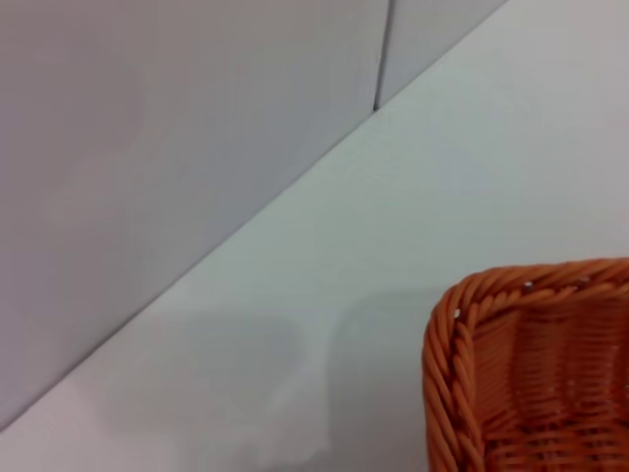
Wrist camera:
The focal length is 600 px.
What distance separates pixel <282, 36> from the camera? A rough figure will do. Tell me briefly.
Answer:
Pixel <282, 36> sits 23 centimeters from the camera.
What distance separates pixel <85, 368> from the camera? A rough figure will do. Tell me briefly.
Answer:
Pixel <85, 368> sits 29 centimeters from the camera.
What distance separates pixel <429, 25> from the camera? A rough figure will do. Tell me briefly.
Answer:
Pixel <429, 25> sits 33 centimeters from the camera.
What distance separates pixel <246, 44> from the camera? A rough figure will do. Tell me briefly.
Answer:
Pixel <246, 44> sits 22 centimeters from the camera.
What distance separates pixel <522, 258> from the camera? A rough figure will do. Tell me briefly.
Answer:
Pixel <522, 258> sits 31 centimeters from the camera.
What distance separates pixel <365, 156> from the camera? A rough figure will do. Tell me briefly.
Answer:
Pixel <365, 156> sits 34 centimeters from the camera.
